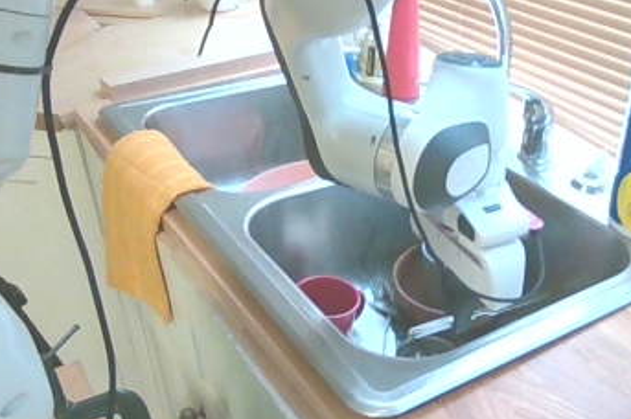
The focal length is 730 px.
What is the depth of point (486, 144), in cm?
69.6
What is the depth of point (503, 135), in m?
0.738
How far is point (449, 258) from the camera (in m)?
0.848
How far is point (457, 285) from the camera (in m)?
0.868
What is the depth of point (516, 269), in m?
0.768
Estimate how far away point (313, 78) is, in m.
0.654
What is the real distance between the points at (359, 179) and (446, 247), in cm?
18.4
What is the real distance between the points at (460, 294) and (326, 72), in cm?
32.2
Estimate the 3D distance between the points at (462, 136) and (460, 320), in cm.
29.1
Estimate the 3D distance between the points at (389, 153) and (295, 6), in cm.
17.9
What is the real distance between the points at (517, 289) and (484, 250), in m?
0.062
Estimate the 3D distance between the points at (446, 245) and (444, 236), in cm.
1.1
